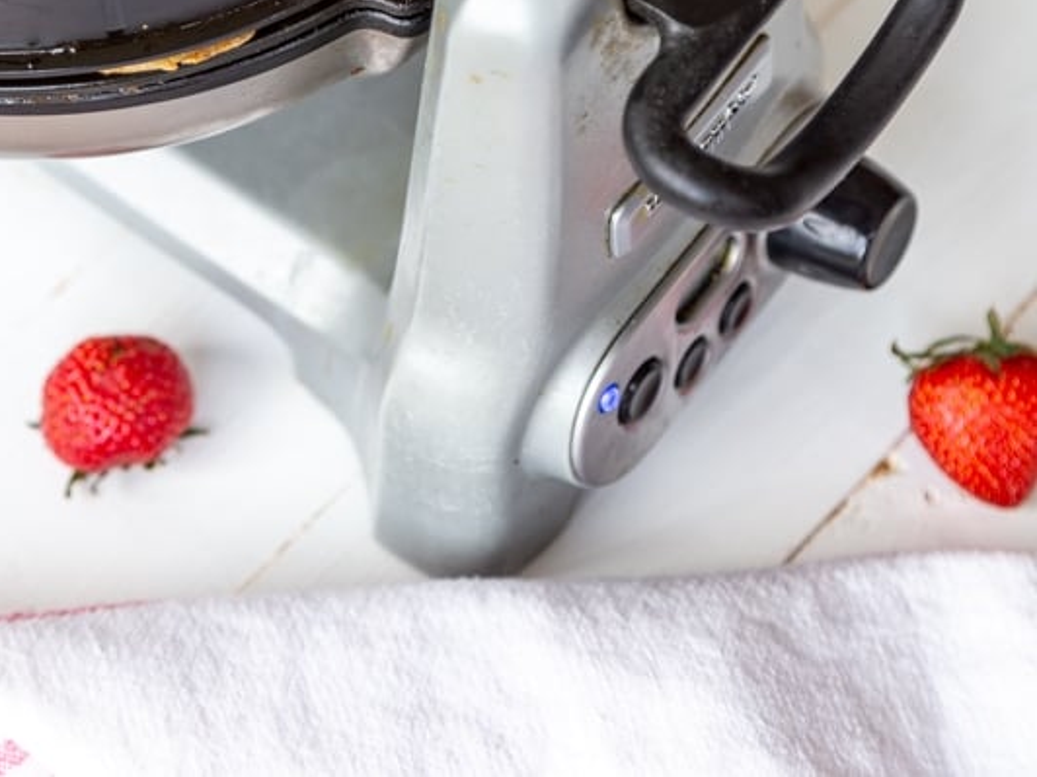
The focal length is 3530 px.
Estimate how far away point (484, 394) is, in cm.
70.0
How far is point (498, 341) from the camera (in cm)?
68.9
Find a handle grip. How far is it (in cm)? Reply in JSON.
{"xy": [854, 90], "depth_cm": 63.0}
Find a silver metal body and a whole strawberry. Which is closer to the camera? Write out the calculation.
Silver metal body: pixel (505, 211), depth ≈ 65.8 cm
Whole strawberry: pixel (115, 404), depth ≈ 74.4 cm
Compare the depths: 65.8 < 74.4
Closer to the camera: silver metal body
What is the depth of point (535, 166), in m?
0.65
